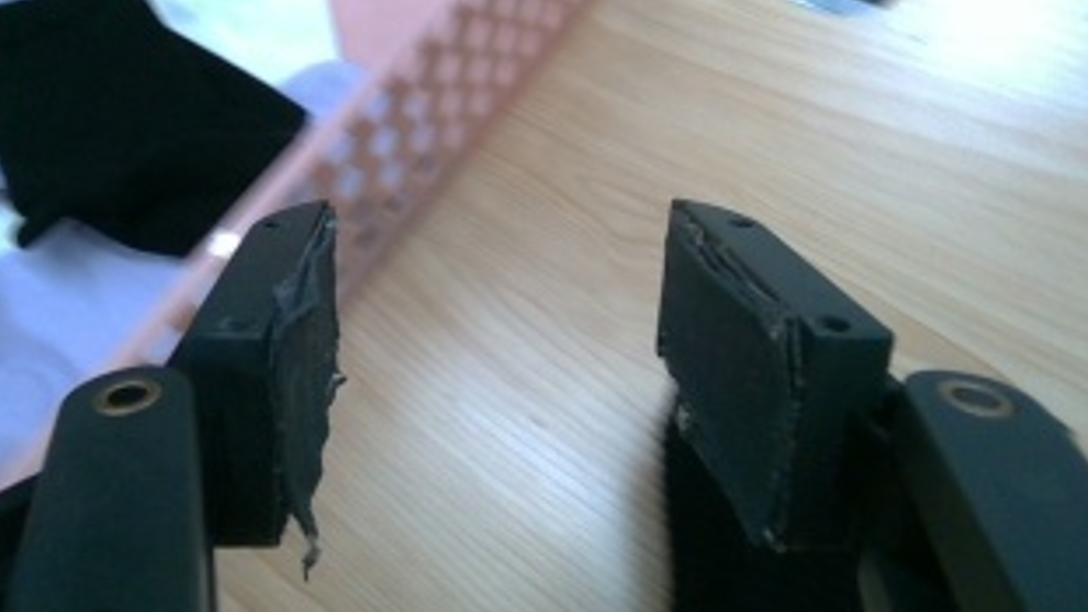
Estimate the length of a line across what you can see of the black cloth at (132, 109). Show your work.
Real size ≈ 8.1 cm
Edge pixels: (2, 159), (237, 69)
Size in the image = √((237 - 2)² + (159 - 69)²) = 252 px
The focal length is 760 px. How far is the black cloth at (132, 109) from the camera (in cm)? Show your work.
Distance from the camera = focal length · real size / size in the image = 760 · 8.1 / 252 = 24.4 cm
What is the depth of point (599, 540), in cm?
19.6
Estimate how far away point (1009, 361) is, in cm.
20.7
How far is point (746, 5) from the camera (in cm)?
28.3
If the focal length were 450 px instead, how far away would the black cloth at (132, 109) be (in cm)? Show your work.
Distance from the camera = focal length · real size / size in the image = 450 · 8.1 / 252 = 14.5 cm
